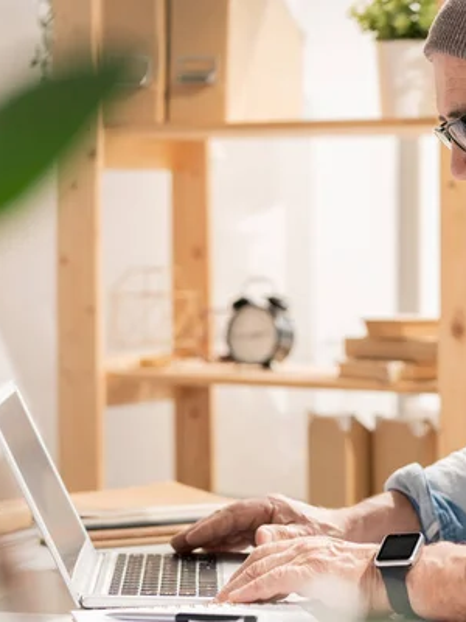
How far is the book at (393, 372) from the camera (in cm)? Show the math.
Edges: (338, 369), (436, 373)
Real size ≈ 22.3 cm
Apparent size = √((436 - 338)² + (373 - 369)²) = 98 px
Focal length ≈ 1310 px
Depth = focal length · real size / apparent size = 1310 · 22.3 / 98 = 298.1 cm
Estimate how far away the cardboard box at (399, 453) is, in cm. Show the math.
Edges: (378, 418), (378, 492)
Real size ≈ 17.3 cm
Apparent size = 492 - 418 = 74 px
Depth = focal length · real size / apparent size = 1310 · 17.3 / 74 = 306.3 cm
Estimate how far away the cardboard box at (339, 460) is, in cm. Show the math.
Edges: (339, 415), (339, 506)
Real size ≈ 21.4 cm
Apparent size = 506 - 415 = 91 px
Depth = focal length · real size / apparent size = 1310 · 21.4 / 91 = 308.1 cm
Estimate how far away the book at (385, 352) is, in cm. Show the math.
Edges: (344, 345), (437, 353)
Real size ≈ 21.3 cm
Apparent size = √((437 - 344)² + (353 - 345)²) = 93 px
Depth = focal length · real size / apparent size = 1310 · 21.3 / 93 = 300.0 cm
